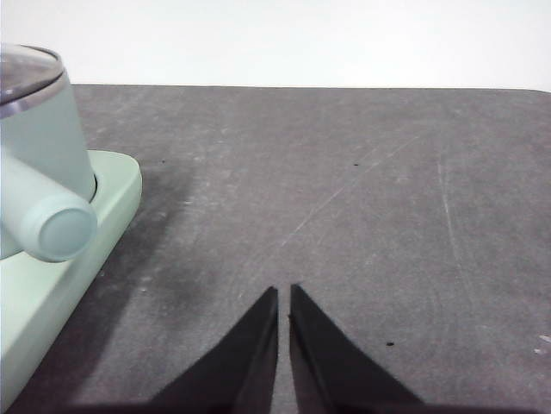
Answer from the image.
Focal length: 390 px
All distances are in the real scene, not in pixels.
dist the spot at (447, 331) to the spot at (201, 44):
59.3cm
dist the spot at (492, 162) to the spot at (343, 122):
19.9cm
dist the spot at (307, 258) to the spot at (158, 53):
52.4cm
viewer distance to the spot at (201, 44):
66.2cm
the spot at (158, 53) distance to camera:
67.2cm
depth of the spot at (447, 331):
25.8cm
